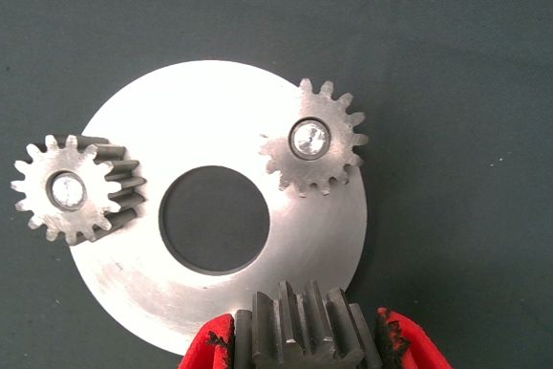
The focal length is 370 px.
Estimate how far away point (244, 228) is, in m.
0.17
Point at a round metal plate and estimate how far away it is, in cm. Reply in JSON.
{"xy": [190, 115], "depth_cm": 15.6}
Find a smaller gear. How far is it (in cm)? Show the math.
Position in the image: (78, 185)
Edges: (71, 245), (83, 136)
Apparent size = √((83 - 71)² + (245 - 136)²) = 110 px
True size ≈ 4.2 cm
Distance = focal length · true size / apparent size = 370 · 4.2 / 110 = 14.1 cm
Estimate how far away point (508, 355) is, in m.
0.18
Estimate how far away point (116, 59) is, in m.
0.16
